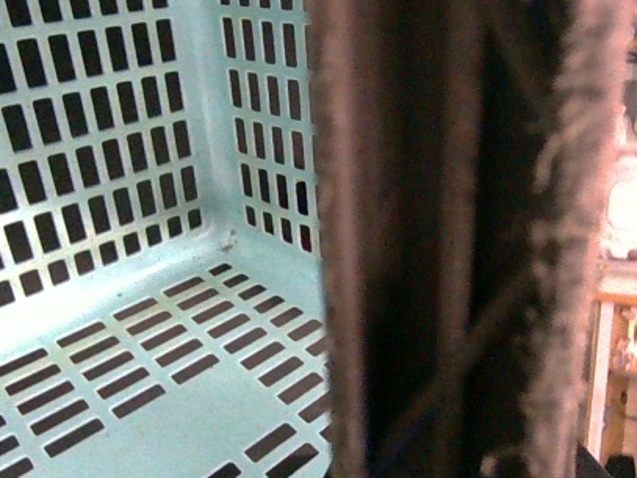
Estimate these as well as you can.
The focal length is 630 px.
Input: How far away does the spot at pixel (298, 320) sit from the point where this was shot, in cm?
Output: 32.8 cm
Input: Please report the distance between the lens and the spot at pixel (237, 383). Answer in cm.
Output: 29.6 cm
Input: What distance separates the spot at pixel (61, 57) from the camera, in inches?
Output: 11.6 in
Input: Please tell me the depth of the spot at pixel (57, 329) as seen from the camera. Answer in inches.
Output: 13.2 in
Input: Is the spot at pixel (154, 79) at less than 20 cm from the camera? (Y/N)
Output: N
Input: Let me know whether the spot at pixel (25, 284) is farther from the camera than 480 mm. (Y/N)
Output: N
